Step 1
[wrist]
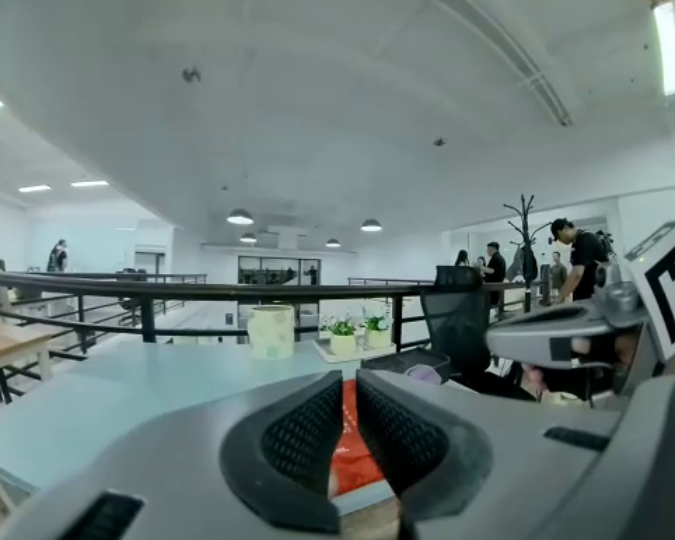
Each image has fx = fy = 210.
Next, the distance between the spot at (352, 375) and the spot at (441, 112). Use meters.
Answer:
3.55
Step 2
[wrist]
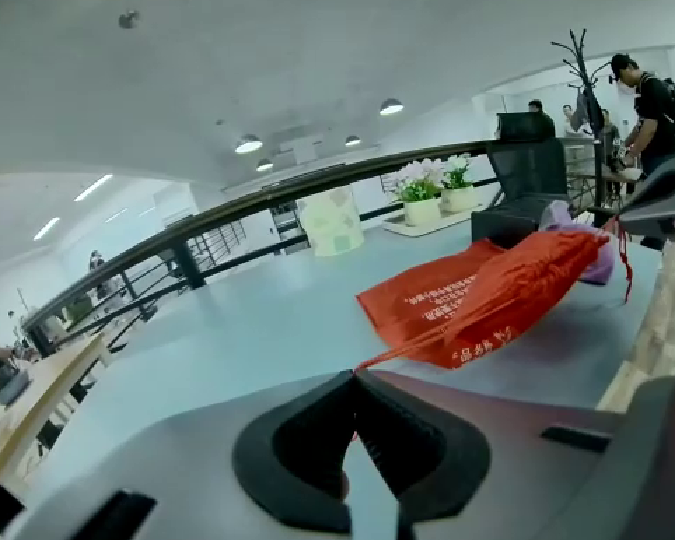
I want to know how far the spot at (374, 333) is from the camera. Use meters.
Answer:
0.27
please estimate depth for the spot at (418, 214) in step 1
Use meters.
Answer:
4.72
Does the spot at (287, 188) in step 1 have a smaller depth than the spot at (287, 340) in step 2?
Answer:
No.
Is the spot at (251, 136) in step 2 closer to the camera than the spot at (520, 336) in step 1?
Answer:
No.
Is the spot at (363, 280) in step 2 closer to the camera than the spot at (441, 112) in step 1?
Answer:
Yes.
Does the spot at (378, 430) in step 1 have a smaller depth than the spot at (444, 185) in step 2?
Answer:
Yes.
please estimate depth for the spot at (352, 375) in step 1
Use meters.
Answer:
0.63
